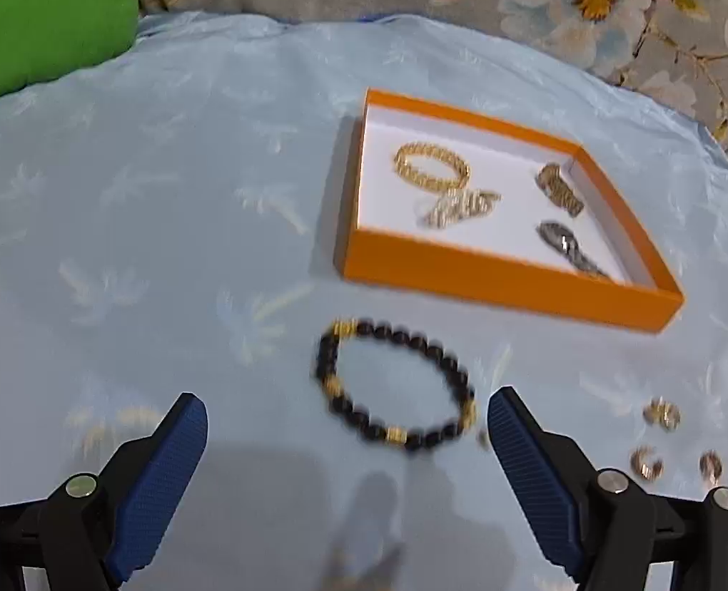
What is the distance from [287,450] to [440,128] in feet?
0.993

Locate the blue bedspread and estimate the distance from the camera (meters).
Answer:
(58, 239), 0.193 meters

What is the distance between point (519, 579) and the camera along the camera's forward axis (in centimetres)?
12.6

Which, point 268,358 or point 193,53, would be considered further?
point 193,53

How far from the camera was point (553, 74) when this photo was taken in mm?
478

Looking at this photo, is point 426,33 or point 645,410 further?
point 426,33

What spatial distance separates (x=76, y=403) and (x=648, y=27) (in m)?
0.740

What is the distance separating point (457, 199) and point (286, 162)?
0.119 metres

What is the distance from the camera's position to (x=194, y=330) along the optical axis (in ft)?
0.579

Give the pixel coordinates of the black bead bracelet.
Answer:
(394, 383)

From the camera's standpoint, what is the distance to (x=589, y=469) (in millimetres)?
79

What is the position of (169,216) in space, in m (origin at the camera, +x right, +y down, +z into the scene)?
(-0.108, -0.044, 0.225)

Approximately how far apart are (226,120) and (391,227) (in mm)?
175

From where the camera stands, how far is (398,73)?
0.436 metres

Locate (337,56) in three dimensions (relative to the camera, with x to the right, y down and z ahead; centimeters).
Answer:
(-2.7, -26.0, 42.8)

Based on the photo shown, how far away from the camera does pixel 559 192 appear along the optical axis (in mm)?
325

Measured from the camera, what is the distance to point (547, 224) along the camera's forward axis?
285 millimetres

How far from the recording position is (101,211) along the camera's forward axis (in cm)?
21.7

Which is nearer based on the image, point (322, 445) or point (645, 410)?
point (322, 445)
